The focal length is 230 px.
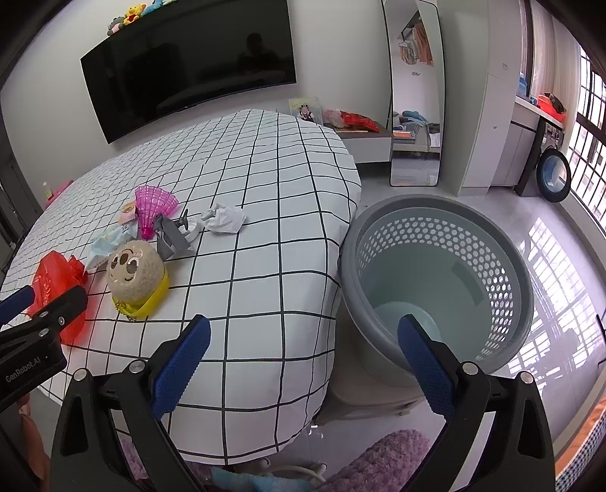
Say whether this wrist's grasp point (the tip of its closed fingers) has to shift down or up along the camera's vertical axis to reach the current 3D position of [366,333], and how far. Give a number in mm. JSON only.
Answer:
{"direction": "down", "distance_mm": 33}

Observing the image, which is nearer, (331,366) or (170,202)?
(331,366)

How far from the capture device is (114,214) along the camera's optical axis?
331 mm

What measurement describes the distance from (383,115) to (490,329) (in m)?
1.592

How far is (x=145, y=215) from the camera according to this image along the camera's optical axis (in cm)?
25.7

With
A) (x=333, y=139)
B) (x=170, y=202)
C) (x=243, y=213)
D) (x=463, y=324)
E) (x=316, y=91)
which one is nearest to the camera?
(x=243, y=213)

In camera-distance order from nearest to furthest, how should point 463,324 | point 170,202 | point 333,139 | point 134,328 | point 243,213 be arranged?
point 134,328 < point 243,213 < point 170,202 < point 463,324 < point 333,139

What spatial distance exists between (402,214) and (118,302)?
38.4 cm

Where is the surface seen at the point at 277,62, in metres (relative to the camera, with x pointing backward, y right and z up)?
(-1.006, -0.162, 1.155)

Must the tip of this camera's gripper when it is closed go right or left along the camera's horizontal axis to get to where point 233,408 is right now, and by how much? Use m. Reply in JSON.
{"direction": "left", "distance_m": 0.052}

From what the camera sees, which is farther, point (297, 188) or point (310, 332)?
point (297, 188)

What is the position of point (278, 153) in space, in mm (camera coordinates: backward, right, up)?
(-369, -45, 179)

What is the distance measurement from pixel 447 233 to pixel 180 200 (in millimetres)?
431

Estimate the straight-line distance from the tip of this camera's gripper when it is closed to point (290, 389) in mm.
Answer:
78

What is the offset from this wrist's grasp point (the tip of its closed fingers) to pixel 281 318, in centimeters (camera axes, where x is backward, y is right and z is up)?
(-5.2, -1.9, -1.2)

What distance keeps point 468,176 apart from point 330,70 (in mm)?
1191

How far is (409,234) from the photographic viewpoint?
355mm

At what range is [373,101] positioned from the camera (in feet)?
4.176

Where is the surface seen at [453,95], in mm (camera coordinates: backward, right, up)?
(-1038, 1016, 1109)

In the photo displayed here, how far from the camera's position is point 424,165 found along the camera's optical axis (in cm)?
144.3

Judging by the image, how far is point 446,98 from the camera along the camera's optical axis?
1.111 metres

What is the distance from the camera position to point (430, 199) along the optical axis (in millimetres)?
307

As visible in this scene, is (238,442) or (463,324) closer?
(238,442)

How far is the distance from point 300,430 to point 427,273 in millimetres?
347

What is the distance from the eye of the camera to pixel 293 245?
231 mm

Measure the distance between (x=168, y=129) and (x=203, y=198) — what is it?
57.20 inches

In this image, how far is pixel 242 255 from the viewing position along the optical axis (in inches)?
9.07
